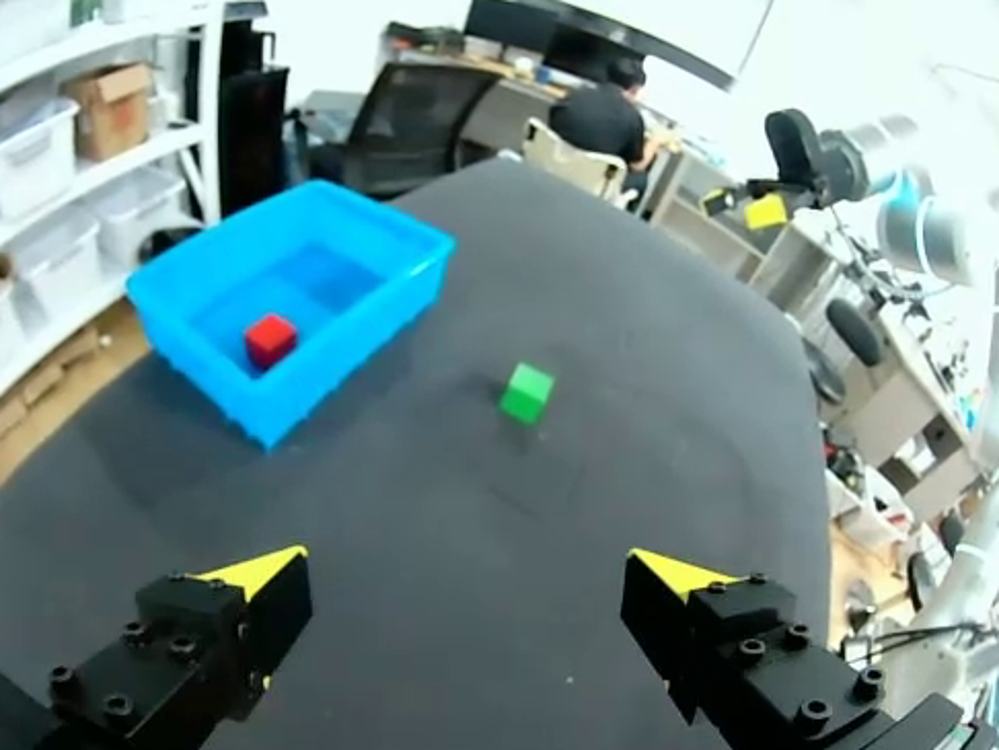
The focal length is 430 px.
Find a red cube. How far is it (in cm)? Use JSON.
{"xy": [270, 335], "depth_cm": 29.4}
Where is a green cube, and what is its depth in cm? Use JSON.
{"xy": [527, 389], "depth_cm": 32.9}
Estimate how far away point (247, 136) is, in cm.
128.2
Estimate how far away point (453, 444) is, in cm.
31.4
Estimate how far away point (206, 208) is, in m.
1.232
